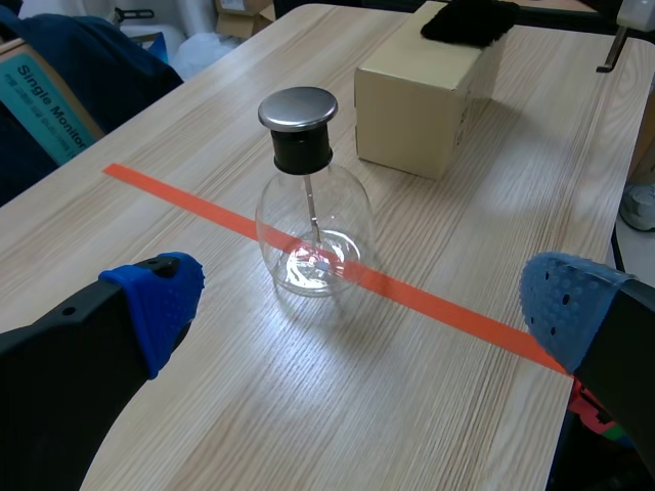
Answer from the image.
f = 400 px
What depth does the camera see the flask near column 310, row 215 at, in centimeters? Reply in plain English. The distance between the lens and the flask near column 310, row 215 is 28.6cm.
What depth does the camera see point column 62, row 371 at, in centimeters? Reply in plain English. The distance between the lens and point column 62, row 371 is 6.8cm.
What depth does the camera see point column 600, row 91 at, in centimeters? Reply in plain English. The distance between the lens and point column 600, row 91 is 48.4cm.
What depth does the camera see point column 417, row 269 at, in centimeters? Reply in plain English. The distance between the lens and point column 417, row 269 is 34.9cm.
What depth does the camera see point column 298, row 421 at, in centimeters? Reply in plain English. The distance between the lens and point column 298, row 421 is 27.7cm.
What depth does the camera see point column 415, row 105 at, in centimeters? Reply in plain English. The distance between the lens and point column 415, row 105 is 36.3cm.
